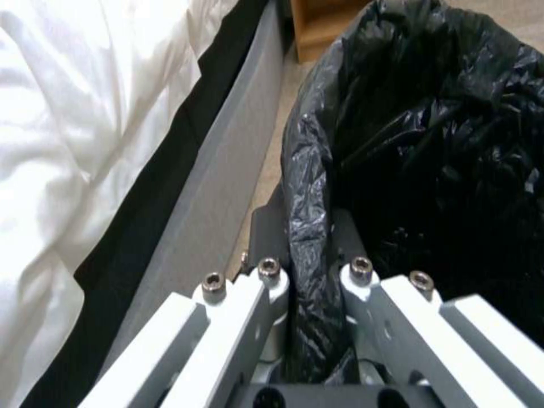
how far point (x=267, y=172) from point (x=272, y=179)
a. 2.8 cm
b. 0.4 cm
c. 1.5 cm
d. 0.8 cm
a
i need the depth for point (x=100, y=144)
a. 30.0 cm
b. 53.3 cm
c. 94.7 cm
a
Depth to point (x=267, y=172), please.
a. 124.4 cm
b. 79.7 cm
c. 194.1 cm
b
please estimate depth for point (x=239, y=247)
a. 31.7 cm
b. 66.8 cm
b
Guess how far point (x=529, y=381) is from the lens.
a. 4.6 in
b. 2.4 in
b
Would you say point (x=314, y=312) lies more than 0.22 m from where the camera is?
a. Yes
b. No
b
